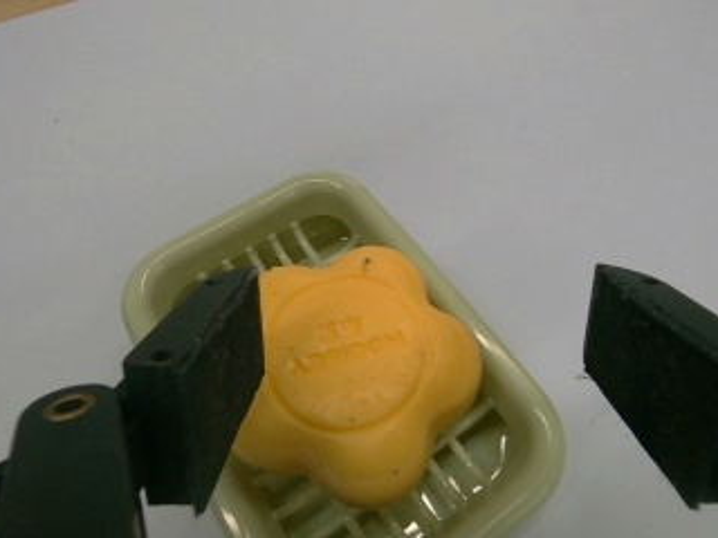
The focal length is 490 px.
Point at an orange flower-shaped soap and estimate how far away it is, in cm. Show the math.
Position in the image: (371, 370)
Endpoints: (344, 500), (382, 247)
Size in the image = sqrt((382 - 344)**2 + (500 - 247)**2) = 256 px
Real size ~ 6.1 cm
Depth = focal length * real size / size in the image = 490 * 6.1 / 256 = 11.7 cm
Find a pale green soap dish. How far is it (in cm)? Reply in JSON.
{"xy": [326, 187], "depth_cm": 16.3}
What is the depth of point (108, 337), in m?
0.17
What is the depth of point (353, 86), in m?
0.23
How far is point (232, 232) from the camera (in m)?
0.16
